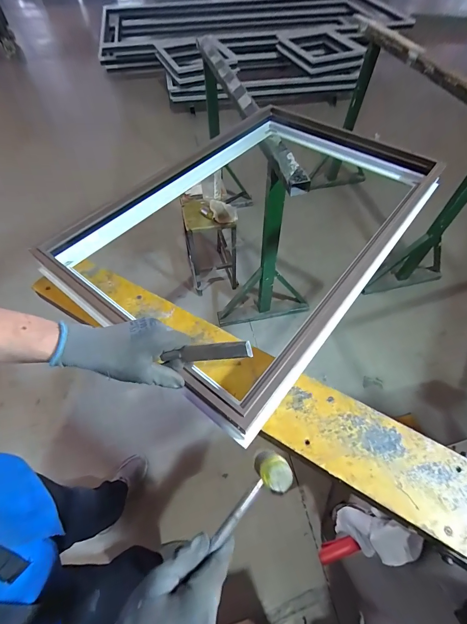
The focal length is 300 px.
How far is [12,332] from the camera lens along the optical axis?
13.92 inches

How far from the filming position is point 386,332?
1608 millimetres

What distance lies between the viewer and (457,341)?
5.580ft

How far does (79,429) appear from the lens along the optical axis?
1.392 metres

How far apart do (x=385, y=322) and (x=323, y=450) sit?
139.3 centimetres

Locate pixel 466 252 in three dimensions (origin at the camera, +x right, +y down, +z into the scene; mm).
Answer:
(1324, -339, 1714)

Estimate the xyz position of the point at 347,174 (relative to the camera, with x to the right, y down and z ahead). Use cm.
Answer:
(84.9, -102.5, 225.2)

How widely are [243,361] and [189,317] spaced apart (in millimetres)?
137

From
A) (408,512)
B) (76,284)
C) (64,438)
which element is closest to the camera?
(408,512)

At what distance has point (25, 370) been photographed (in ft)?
4.633

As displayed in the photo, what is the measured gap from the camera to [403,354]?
1519 millimetres

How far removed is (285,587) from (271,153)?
145.8cm

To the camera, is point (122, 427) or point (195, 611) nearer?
point (195, 611)

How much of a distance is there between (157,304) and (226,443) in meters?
1.157

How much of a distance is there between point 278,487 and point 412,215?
0.662 metres

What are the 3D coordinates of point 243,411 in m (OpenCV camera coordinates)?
(0.014, 0.135, 0.410)

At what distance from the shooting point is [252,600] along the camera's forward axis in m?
1.006

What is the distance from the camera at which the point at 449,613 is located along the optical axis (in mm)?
578

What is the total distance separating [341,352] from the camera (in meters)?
1.644

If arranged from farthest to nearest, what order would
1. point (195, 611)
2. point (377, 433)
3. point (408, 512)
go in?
point (377, 433)
point (408, 512)
point (195, 611)

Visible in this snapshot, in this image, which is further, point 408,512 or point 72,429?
point 72,429

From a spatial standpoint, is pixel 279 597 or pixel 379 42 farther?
pixel 379 42

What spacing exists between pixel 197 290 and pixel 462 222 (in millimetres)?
1503
